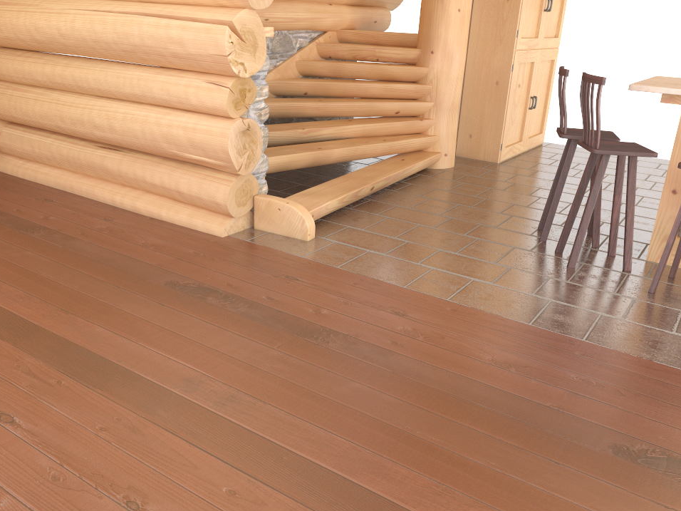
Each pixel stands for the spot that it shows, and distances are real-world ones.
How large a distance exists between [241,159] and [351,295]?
55.9 inches

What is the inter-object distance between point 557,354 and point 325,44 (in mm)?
5025

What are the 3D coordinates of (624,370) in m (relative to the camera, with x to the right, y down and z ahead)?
(1.44, 0.58, 3.23)

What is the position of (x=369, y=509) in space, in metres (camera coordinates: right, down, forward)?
(0.10, 0.89, 2.22)

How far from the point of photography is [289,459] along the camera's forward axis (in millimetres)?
2448

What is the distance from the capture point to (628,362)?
3304mm

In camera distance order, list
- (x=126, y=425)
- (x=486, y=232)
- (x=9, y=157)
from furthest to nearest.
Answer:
(x=9, y=157) → (x=486, y=232) → (x=126, y=425)

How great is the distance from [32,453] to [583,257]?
12.8 ft

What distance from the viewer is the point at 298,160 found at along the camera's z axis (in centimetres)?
555

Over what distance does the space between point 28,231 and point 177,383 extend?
8.26 feet

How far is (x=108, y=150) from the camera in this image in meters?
5.46

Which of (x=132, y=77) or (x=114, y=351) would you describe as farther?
(x=132, y=77)

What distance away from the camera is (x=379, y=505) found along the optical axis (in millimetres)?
2241

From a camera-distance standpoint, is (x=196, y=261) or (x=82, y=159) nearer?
(x=196, y=261)

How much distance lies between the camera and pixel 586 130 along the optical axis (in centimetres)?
438

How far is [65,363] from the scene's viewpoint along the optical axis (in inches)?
118

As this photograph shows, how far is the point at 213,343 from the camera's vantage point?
326cm

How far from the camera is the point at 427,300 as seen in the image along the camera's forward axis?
3.90 metres

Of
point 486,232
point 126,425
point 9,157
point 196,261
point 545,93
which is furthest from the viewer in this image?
point 545,93

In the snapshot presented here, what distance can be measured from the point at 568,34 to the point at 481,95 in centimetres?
452

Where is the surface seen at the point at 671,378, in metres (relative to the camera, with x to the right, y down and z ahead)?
(1.65, 0.61, 3.17)

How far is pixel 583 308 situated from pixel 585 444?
4.70 feet

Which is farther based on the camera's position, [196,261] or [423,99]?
[423,99]
